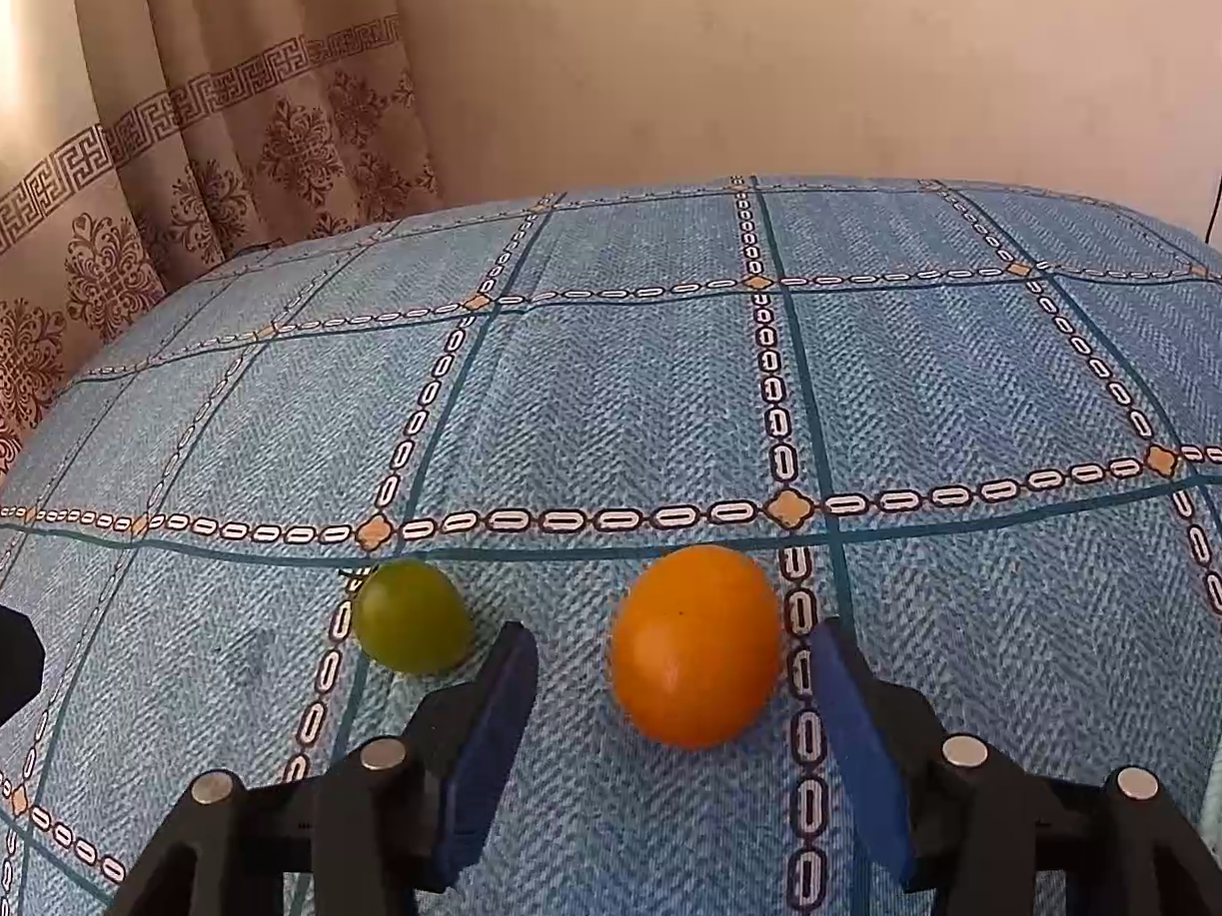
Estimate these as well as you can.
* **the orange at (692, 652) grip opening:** 3.4 cm
